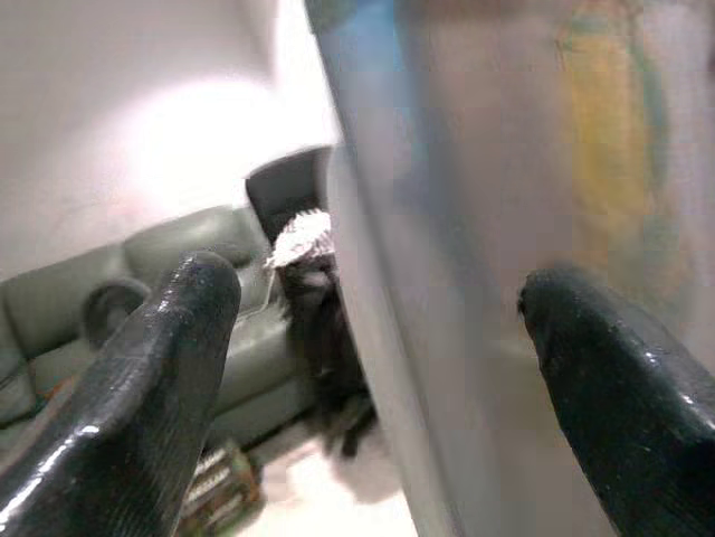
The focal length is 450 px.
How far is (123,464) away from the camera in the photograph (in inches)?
2.20

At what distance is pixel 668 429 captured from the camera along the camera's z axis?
0.190 ft

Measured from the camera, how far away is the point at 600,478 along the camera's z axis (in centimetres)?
7.2

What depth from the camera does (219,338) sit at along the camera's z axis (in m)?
0.087

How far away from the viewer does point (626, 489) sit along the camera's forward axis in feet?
0.217

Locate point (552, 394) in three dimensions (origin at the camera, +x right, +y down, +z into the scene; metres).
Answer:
(0.039, 0.026, 0.089)

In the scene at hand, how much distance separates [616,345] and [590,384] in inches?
0.40

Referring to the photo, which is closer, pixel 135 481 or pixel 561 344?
pixel 135 481

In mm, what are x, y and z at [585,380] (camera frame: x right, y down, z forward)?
(39, 20, 76)

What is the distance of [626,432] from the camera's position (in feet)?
0.216

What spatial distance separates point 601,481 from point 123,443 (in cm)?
7.2

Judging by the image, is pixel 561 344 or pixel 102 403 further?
pixel 561 344

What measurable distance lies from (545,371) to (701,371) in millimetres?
31

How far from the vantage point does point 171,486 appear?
6.6cm

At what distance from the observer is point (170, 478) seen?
2.59 inches

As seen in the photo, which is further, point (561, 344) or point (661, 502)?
point (561, 344)

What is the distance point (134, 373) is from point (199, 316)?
0.019 meters

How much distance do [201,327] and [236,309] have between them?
2.0 cm

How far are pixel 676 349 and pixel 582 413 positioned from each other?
0.065 feet

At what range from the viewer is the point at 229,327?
9.4 centimetres

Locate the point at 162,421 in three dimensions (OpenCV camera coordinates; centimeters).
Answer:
(-2.8, 2.2, 6.2)
